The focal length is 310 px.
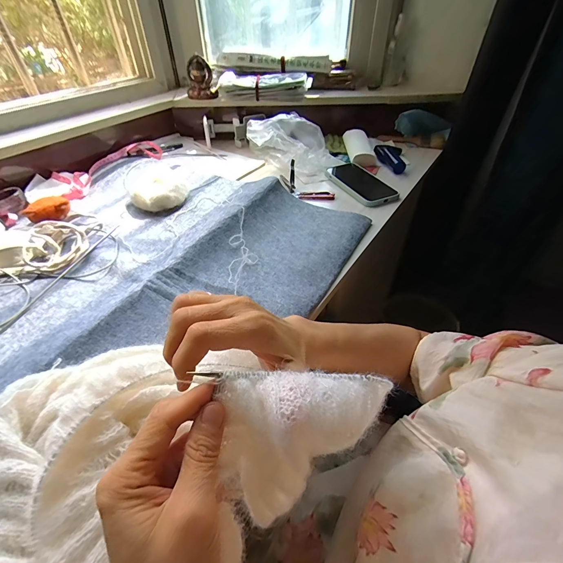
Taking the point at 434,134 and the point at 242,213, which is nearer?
the point at 242,213

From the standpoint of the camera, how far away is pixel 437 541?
0.709 ft

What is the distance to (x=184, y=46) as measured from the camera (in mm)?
816

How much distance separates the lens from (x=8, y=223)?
537mm

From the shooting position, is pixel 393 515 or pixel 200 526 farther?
pixel 393 515

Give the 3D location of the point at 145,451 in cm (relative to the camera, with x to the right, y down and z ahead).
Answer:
(-7.1, 8.8, 16.2)

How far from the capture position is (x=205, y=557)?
144 mm

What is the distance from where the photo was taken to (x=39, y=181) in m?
0.618

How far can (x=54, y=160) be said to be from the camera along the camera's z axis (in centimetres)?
71.4

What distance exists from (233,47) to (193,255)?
713mm

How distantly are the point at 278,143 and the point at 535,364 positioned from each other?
628mm

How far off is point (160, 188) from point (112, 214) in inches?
3.81

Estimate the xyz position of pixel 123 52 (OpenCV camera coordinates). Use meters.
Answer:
(-0.441, -0.640, 0.867)

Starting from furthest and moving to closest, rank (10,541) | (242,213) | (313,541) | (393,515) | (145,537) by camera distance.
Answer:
(242,213), (313,541), (393,515), (10,541), (145,537)

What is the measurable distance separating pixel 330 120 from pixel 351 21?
0.230m

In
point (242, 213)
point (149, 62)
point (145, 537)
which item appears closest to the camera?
point (145, 537)

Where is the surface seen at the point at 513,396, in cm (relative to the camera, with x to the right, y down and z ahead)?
(18.0, 8.9, 24.0)

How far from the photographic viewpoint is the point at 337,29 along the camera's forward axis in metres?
0.804

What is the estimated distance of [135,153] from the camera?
2.431ft

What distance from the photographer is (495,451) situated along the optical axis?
0.744ft

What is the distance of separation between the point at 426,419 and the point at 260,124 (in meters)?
0.629

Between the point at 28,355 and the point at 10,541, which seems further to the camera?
the point at 28,355

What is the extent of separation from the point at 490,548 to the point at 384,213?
18.83 inches
